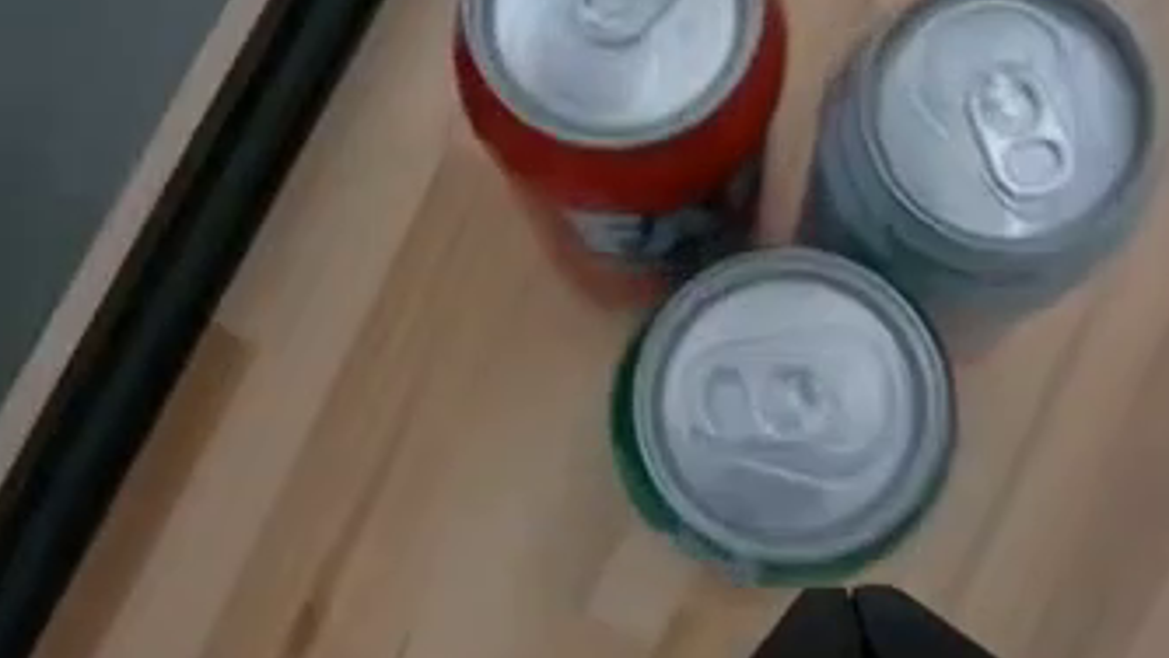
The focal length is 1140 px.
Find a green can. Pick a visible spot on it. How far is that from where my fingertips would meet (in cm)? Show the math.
Where the fingertips would meet: pixel (837, 643), depth ≈ 11.0 cm
Green can: pixel (782, 411), depth ≈ 19.5 cm
Ahead = object depth - fingertip depth = 19.5 - 11.0 = 8.5 cm
Right of the fingertips ≈ -0.2 cm
Down from the fingertips ≈ -2.5 cm
Total distance = √(ahead² + right² + down²) = √(8.5² + (-0.2)² + (-2.5)²) = 8.9 cm
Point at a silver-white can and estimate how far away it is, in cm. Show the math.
Pixel: (985, 124)
Edge pixels: (854, 54), (1126, 239)
Span in the image = √((1126 - 854)² + (239 - 54)²) = 329 px
Physical span ≈ 5.9 cm
Distance = focal length × physical span / span in the image = 1140 × 5.9 / 329 = 20.4 cm
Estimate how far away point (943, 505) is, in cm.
31.4
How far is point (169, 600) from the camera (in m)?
0.31
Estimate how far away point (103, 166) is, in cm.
120.3
